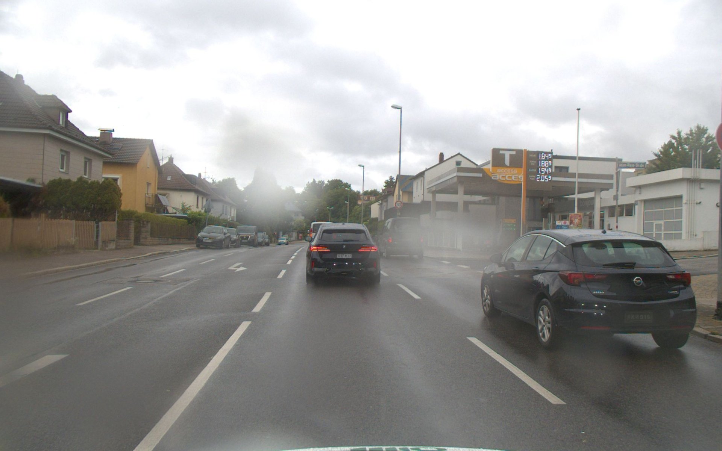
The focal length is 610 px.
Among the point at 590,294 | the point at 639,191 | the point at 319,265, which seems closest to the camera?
the point at 590,294

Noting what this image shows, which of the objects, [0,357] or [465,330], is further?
[465,330]

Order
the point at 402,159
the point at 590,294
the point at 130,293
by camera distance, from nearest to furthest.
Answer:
the point at 590,294 → the point at 130,293 → the point at 402,159

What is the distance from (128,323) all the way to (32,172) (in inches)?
1187

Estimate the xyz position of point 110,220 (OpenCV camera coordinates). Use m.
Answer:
(-12.66, -0.05, 30.02)

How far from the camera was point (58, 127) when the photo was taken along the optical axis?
38.7 m

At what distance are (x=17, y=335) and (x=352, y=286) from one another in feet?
24.9

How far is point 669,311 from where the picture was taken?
6.63 metres

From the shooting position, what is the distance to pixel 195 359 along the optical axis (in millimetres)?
6910

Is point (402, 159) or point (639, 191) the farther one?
point (402, 159)

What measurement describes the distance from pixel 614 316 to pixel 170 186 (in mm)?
76818

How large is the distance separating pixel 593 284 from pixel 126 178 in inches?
2147

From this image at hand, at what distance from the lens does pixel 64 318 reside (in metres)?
9.68

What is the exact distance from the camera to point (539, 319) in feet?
26.3

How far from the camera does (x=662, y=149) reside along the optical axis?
31.3ft

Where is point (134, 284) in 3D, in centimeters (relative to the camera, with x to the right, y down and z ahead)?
(-574, 148, 1502)

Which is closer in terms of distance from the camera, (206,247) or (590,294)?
(590,294)

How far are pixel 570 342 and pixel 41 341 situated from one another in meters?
6.61

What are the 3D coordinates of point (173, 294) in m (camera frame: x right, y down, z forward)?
(-4.09, 1.47, 12.82)

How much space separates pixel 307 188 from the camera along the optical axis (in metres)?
14.3

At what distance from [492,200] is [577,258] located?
54050 millimetres

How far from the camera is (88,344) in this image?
774 cm

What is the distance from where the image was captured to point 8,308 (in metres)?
10.7
